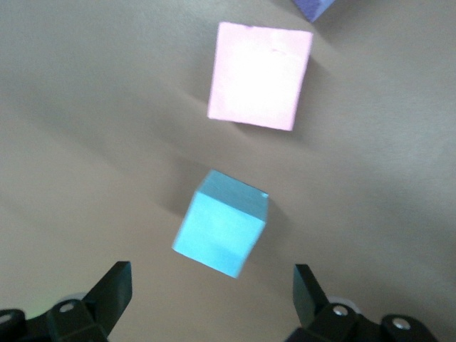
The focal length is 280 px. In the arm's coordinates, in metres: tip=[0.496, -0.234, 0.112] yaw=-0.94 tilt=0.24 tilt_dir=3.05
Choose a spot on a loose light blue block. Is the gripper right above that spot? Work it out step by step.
Loose light blue block: at (221, 231)
Spot straight below the gripper: (229, 232)
Error right in the image ≈ -0.006 m
Error up in the image ≈ 0.001 m
Image right, in the arm's axes = (cos(yaw), sin(yaw)) = (cos(-0.94), sin(-0.94)) = (0.590, -0.808)
Image up, in the arm's axes = (-sin(yaw), cos(yaw)) = (0.808, 0.590)
Move = error right × image right + error up × image up = -0.006 × (0.590, -0.808) + 0.001 × (0.808, 0.590) = (-0.003, 0.005) m
New position = tip + move = (0.496, -0.234) + (-0.003, 0.005) = (0.493, -0.229) m
Distance to move = √((-0.003)² + 0.005²) = 0.006 m
Lined up (within 0.02 m)? 0.006 < 0.02, so yes
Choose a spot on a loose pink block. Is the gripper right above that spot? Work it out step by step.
Loose pink block: at (261, 74)
Spot straight below the gripper: (229, 232)
Error right in the image ≈ 0.024 m
Error up in the image ≈ 0.118 m
Image right, in the arm's axes = (cos(yaw), sin(yaw)) = (cos(-0.94), sin(-0.94)) = (0.590, -0.808)
Image up, in the arm's axes = (-sin(yaw), cos(yaw)) = (0.808, 0.590)
Move = error right × image right + error up × image up = 0.024 × (0.590, -0.808) + 0.118 × (0.808, 0.590) = (0.110, 0.050) m
New position = tip + move = (0.496, -0.234) + (0.110, 0.050) = (0.606, -0.184) m
Distance to move = √(0.110² + 0.050²) = 0.121 m
Lined up (within 0.02 m)? 0.121 ≥ 0.02, so no
